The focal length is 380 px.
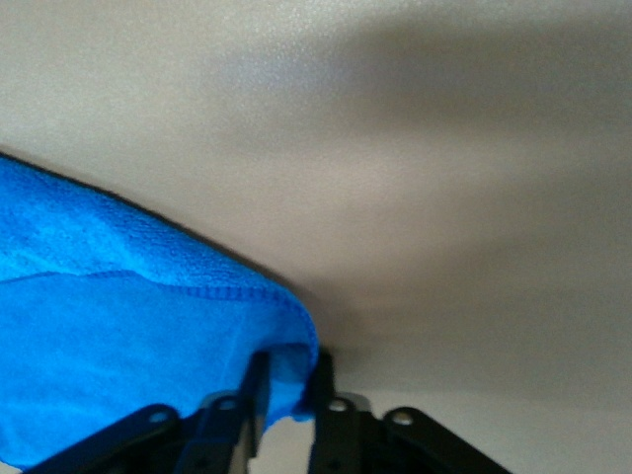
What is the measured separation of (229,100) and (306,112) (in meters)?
0.026

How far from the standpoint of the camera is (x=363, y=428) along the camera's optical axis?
113 mm

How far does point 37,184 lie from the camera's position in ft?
0.486

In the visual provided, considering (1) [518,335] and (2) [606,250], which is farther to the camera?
(1) [518,335]

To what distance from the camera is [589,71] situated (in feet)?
0.303

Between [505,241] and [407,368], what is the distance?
6.4 cm

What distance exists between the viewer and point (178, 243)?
0.142 m

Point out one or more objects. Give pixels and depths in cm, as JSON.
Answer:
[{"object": "towel", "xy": [129, 337], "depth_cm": 18.2}]

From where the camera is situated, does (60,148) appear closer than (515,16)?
No

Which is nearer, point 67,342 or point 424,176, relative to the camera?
point 424,176

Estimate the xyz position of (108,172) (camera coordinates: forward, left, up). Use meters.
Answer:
(0.146, 0.081, 0.026)

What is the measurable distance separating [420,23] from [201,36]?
0.209 feet

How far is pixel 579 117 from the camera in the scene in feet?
0.320

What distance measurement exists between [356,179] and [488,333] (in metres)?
0.071

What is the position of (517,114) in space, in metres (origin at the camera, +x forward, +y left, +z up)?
(0.101, -0.053, 0.033)

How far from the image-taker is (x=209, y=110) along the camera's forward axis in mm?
125

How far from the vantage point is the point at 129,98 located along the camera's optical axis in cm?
13.0

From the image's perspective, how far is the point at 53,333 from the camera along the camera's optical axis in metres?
0.197
